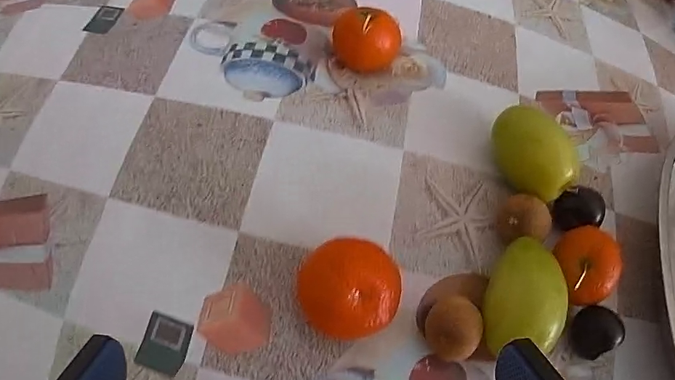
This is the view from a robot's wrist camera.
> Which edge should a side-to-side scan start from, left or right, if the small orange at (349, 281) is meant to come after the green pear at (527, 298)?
right
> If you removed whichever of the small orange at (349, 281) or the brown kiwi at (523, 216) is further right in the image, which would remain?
the small orange
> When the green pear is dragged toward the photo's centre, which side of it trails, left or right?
right
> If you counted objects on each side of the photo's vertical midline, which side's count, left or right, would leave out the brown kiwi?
left
